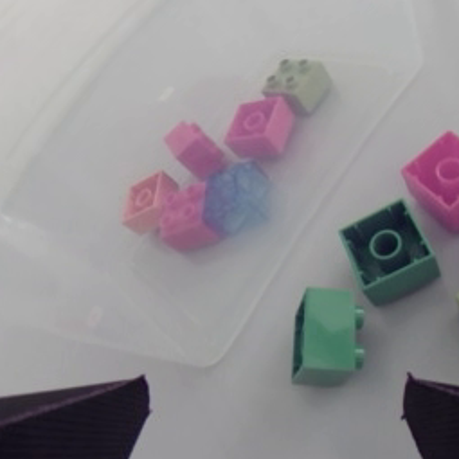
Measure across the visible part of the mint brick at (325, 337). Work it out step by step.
True span ≈ 2.3 cm
Edges: (293, 335), (356, 339)
Span in the image = √((356 - 293)² + (339 - 335)²) = 63 px
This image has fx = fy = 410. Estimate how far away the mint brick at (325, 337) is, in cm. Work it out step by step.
Distance = focal length × true span / span in the image = 410 × 2.3 / 63 = 15.0 cm
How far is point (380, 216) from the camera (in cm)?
16.5
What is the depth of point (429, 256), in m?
0.145
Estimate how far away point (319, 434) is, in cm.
16.2
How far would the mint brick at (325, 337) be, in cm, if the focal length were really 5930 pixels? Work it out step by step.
Distance = focal length × true span / span in the image = 5930 × 2.3 / 63 = 216.5 cm
